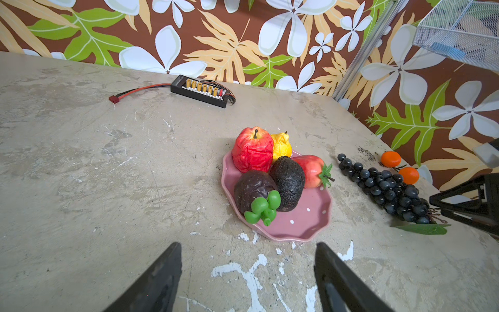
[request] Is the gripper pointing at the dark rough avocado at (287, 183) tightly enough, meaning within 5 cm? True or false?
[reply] False
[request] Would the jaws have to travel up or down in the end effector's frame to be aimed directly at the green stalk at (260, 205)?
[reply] down
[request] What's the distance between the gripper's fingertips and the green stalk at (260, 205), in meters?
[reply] 0.113
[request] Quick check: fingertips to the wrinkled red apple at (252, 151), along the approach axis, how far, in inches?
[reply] 6.8
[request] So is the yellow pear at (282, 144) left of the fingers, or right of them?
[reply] right
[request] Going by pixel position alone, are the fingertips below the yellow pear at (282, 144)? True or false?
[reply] True
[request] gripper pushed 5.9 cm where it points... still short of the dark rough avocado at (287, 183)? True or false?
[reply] True
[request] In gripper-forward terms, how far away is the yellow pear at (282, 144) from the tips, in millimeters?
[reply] 227
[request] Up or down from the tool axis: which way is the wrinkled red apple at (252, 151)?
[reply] down
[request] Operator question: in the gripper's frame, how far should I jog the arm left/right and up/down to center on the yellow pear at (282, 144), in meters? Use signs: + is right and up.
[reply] 0.062, -0.041
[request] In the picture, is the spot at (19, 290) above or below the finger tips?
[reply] Below
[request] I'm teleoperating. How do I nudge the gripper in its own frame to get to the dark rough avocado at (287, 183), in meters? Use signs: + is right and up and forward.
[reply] 0.057, -0.060, 0.143
